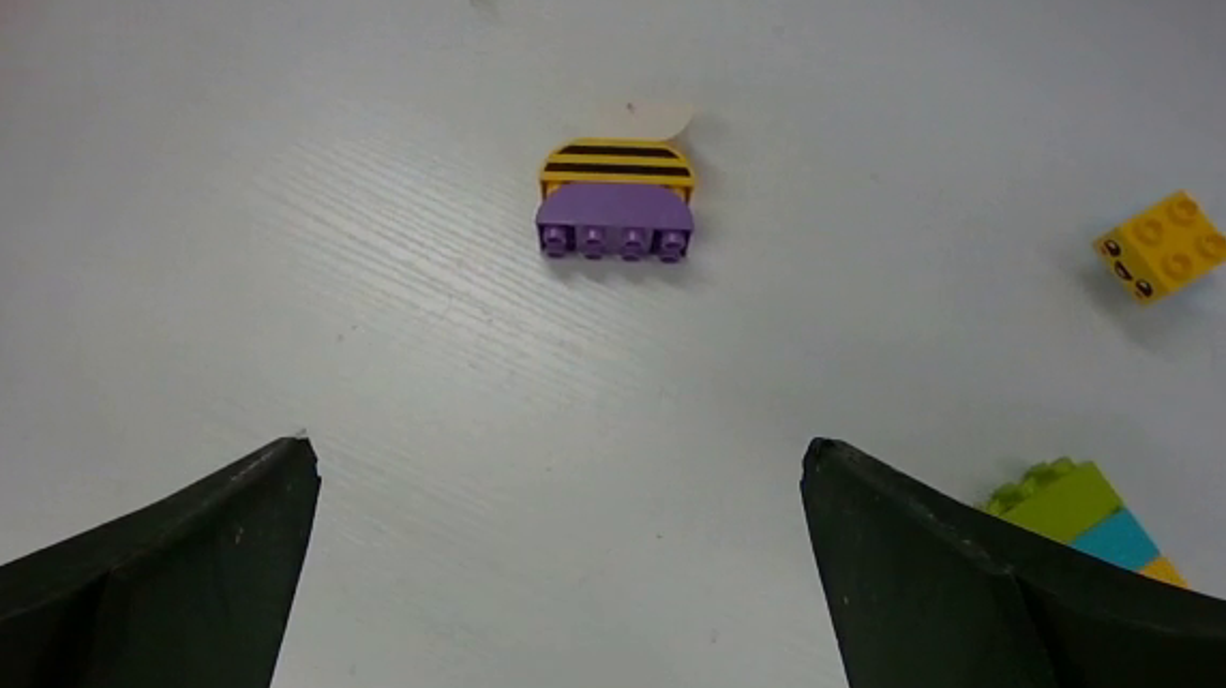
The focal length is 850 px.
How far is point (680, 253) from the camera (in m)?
0.353
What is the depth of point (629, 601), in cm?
32.4
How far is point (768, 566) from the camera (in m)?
0.325
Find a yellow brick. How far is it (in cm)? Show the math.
Pixel: (1158, 251)
Opposite edges: (1142, 212), (1185, 284)
Span in pixels = sqrt((1185 - 1142)^2 + (284 - 212)^2) = 84 px
Real span: about 3.0 cm
Depth = focal length * real span / span in pixels = 850 * 3.0 / 84 = 30.4 cm
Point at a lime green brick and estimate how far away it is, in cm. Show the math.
Pixel: (1059, 498)
Opposite edges: (1031, 470), (1074, 536)
Span in pixels = sqrt((1074 - 1031)^2 + (536 - 470)^2) = 79 px
Real span: about 3.0 cm
Depth = focal length * real span / span in pixels = 850 * 3.0 / 79 = 32.3 cm
